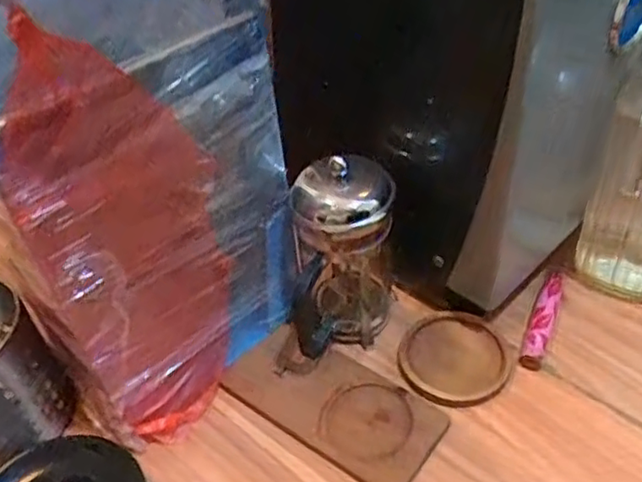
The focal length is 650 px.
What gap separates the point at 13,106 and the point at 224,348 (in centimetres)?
30.1

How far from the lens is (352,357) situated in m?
0.621

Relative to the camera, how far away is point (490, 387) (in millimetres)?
574

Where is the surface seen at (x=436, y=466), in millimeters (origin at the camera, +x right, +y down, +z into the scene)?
(95, 185, 532)

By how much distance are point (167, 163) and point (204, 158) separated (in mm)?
30

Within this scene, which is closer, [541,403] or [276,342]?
[541,403]

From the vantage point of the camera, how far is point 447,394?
57.4 centimetres

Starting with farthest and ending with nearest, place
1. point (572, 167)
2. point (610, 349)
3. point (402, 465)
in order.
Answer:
point (572, 167)
point (610, 349)
point (402, 465)

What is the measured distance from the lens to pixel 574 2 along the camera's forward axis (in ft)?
1.777

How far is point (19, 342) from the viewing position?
1.801ft

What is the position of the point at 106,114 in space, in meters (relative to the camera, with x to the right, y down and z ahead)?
(-0.133, -0.079, 0.413)

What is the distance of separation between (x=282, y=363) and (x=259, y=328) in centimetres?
4.0

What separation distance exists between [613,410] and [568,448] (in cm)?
5.7

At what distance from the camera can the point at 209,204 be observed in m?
0.515

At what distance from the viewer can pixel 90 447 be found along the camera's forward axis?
1.732 feet

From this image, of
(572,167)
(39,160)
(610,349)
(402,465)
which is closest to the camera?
(39,160)

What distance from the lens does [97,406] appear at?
0.551 metres

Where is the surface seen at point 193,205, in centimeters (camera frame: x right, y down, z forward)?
(-9.8, -2.8, 50.5)

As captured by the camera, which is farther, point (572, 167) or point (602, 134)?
point (572, 167)

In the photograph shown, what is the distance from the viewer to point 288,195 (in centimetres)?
56.2

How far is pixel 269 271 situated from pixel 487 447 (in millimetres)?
243

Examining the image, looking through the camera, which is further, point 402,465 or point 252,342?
point 252,342

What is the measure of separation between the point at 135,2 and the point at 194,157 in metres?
0.140
